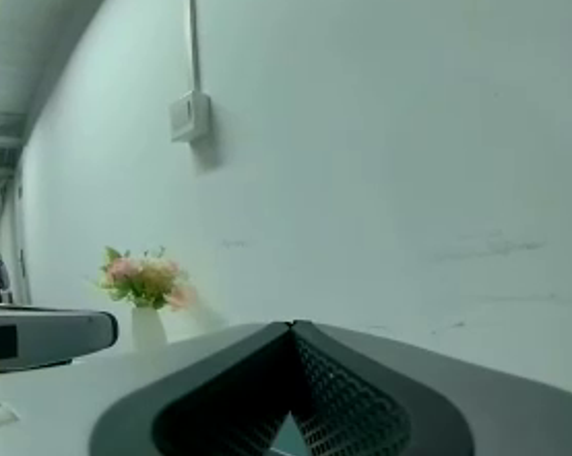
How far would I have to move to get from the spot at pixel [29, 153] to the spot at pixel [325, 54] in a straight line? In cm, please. 345.1
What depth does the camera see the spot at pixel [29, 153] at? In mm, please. 2592
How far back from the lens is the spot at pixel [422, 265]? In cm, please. 36.9
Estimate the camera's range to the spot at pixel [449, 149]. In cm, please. 33.1
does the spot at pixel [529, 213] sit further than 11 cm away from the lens Yes
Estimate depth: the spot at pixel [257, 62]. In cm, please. 51.0
